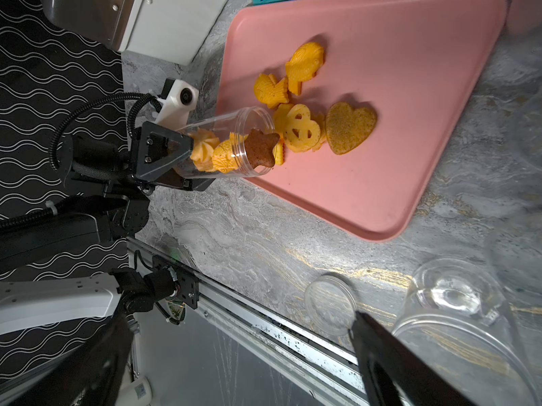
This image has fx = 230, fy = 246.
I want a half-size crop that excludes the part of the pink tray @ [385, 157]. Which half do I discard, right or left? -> Right
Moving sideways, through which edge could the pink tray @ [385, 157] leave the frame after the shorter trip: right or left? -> Right
